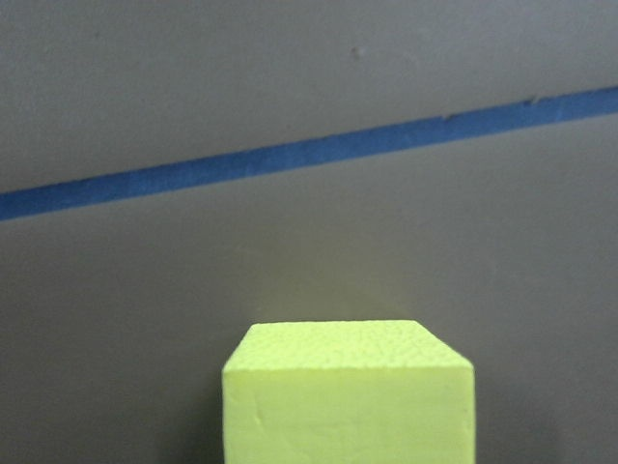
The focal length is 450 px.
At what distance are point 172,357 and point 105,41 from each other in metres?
0.12

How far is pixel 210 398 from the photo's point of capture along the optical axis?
0.16 m

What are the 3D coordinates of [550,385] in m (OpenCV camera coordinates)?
(0.089, 0.056, 0.165)

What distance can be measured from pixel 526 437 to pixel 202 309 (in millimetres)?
128

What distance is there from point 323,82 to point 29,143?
108mm

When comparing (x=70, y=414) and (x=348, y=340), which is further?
(x=70, y=414)

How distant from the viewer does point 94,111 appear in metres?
0.16

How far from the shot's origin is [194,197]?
163 millimetres

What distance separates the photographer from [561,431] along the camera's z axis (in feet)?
0.54

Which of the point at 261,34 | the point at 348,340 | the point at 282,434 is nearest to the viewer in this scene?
the point at 282,434

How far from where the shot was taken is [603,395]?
166 millimetres

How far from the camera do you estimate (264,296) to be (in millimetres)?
164

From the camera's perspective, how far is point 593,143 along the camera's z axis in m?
0.17

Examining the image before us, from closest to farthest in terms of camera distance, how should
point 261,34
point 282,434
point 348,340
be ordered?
point 282,434, point 348,340, point 261,34

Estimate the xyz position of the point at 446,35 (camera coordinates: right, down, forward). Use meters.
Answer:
(0.050, -0.073, 0.163)

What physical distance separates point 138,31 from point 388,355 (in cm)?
14.1

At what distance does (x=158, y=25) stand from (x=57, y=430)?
0.497 feet

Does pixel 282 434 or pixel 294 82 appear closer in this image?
pixel 282 434

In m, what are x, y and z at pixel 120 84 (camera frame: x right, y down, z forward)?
(-0.068, -0.054, 0.162)

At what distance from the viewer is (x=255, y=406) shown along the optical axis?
102 mm

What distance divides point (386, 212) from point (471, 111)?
0.05 metres

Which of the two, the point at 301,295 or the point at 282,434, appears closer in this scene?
the point at 282,434

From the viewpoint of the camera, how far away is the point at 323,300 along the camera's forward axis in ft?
0.54
